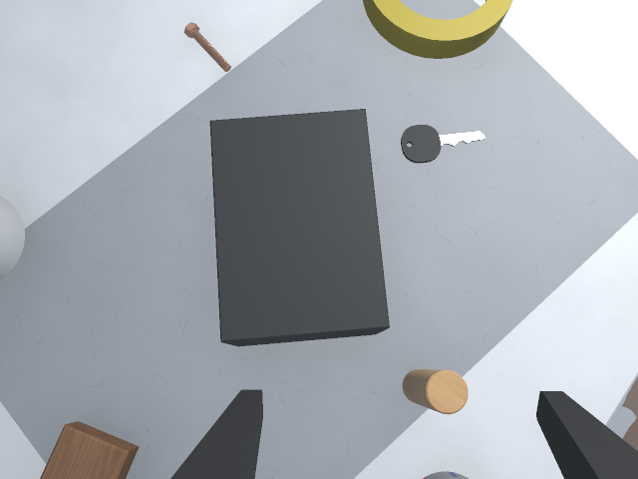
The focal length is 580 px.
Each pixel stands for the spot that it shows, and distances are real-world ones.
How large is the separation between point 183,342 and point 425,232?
6.87 inches

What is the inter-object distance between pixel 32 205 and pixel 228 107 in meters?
0.149

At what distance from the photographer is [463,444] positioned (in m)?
0.361

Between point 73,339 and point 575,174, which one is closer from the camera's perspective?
point 73,339

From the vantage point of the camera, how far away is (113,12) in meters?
0.422

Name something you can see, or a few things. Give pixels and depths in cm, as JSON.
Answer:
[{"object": "bolt", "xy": [194, 33], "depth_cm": 41.0}, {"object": "box", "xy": [296, 229], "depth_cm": 31.2}, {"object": "key", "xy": [431, 142], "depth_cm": 39.8}, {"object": "cylinder", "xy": [436, 389], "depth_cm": 28.9}]

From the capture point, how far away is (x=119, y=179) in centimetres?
39.4

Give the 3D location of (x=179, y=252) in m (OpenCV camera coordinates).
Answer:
(-0.093, 0.009, 0.384)

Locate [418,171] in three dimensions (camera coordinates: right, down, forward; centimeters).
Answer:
(6.8, -4.7, 39.7)

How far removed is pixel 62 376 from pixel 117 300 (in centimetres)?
5.7

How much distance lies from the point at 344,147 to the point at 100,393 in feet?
0.712

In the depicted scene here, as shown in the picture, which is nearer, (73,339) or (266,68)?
(73,339)

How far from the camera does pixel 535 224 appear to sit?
0.390 meters

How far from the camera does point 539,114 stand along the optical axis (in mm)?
407

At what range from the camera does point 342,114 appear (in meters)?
0.326

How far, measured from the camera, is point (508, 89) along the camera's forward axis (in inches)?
16.17

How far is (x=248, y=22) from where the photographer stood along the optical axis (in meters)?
0.422
